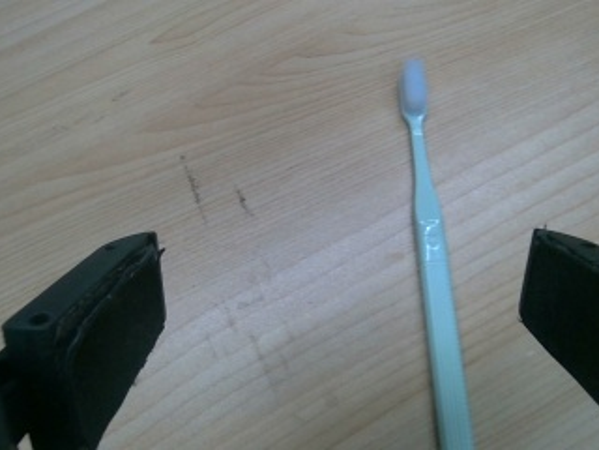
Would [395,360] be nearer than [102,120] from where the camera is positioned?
Yes

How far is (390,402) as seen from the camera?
170mm

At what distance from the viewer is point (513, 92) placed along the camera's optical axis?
20.7cm

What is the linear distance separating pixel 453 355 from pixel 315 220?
8.5cm

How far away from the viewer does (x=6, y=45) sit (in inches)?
10.10

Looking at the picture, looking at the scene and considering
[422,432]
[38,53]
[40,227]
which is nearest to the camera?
[422,432]

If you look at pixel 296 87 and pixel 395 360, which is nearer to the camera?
pixel 395 360

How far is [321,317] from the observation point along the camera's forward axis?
0.18 m

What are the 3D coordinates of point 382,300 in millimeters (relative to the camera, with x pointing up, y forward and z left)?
(-34, 183, -37)

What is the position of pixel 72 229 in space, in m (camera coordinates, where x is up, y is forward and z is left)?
(-0.002, 0.213, 0.120)

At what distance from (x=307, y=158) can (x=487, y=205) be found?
9.0 cm

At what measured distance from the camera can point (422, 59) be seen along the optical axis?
21.9 cm

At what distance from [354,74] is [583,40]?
12.0 centimetres

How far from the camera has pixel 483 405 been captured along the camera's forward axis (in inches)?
6.53

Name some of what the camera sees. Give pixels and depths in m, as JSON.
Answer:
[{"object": "toothbrush", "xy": [433, 254], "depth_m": 0.182}]

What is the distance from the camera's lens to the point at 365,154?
206mm

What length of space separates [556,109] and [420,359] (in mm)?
141

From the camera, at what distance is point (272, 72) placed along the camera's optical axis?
0.748 feet
